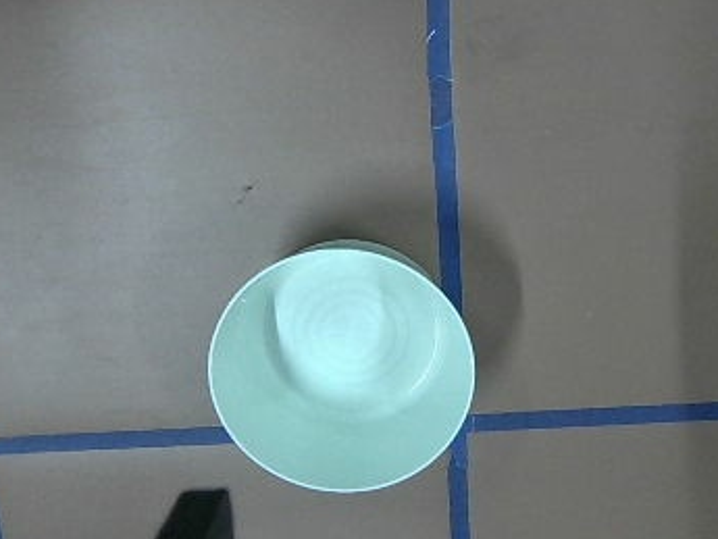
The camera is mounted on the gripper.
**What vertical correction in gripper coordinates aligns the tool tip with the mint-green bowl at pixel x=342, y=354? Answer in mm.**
The gripper should go 74 mm down.

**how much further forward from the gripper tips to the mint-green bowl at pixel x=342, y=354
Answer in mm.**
Around 308 mm forward.

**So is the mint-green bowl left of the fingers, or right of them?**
Left for the mint-green bowl.

